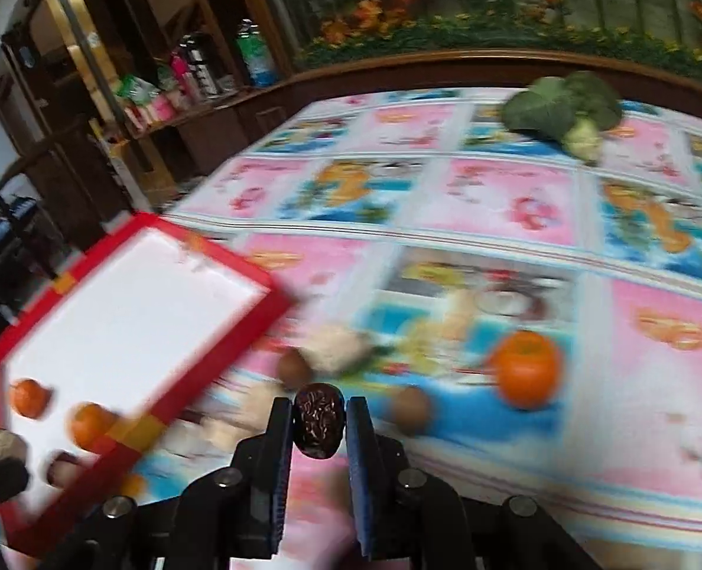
- How far away from the viewer does the tray @ 132,224 sit in inches?
- Around 14.1 inches
- What is the distance between the camera and the dark wrinkled date @ 318,423 in inches?
- Around 4.4 inches
- What is the depth value of the surface at 338,240 in inches?
- Around 10.9 inches
